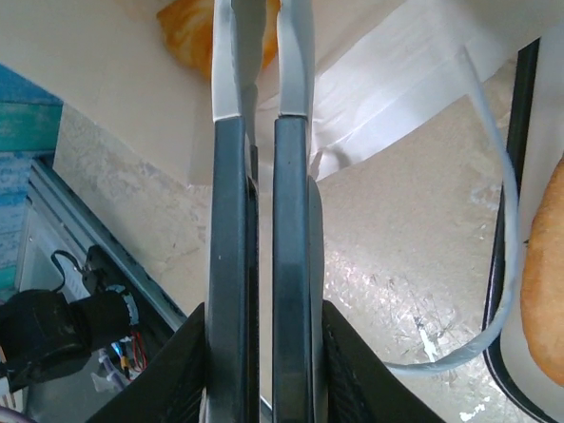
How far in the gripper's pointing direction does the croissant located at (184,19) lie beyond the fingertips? 17.8 centimeters.
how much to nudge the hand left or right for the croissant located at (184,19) Left by 4.9 centimeters.
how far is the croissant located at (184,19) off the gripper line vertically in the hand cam Up by 6.2 centimeters.
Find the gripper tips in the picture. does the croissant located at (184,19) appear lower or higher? Higher.
